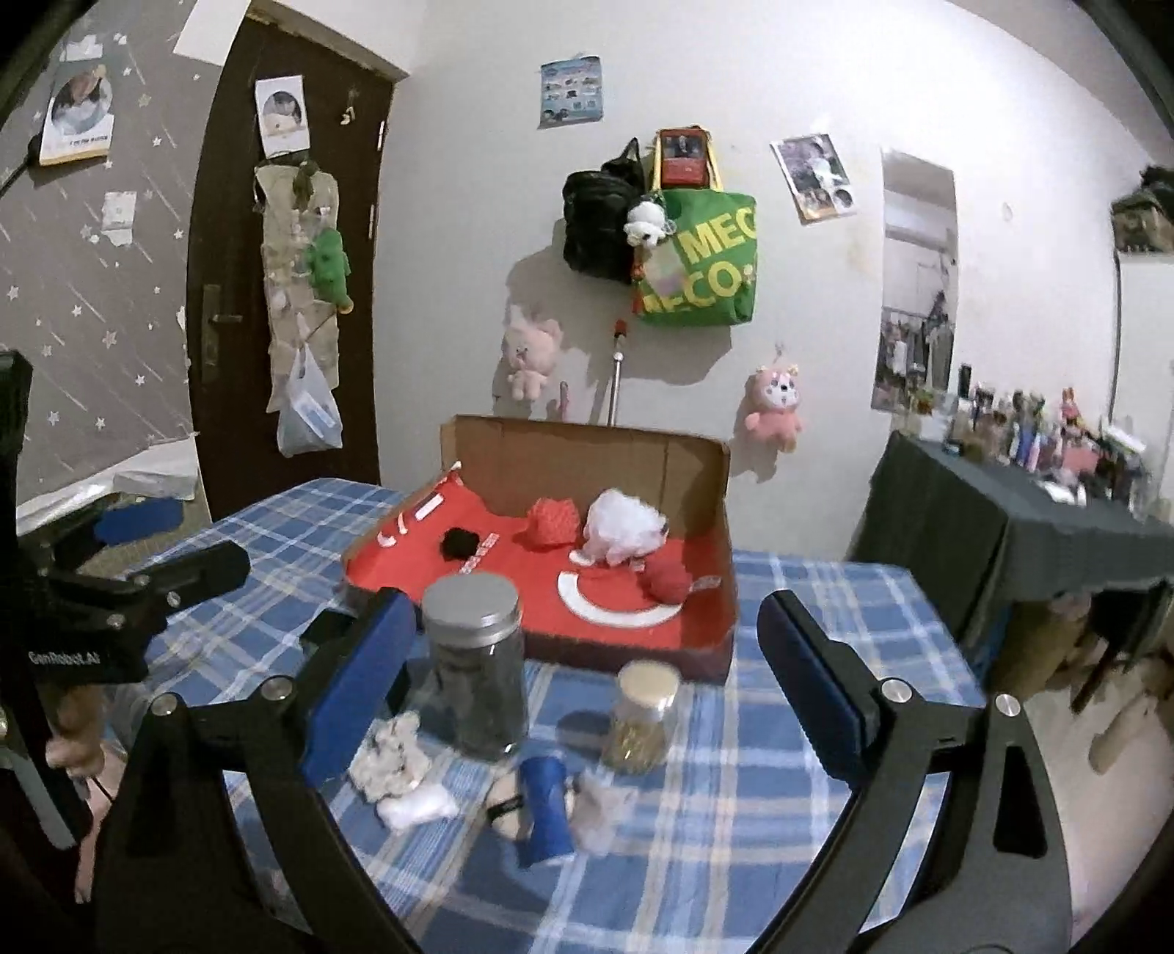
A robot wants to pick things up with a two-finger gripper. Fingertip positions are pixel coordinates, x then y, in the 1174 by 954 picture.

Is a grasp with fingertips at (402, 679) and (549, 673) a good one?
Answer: No

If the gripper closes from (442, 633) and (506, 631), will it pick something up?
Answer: No

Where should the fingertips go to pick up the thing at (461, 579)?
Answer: [[410, 641], [538, 631]]

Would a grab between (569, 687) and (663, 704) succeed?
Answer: No

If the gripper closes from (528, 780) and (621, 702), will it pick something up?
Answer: No

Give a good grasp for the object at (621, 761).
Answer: [[595, 706], [692, 721]]

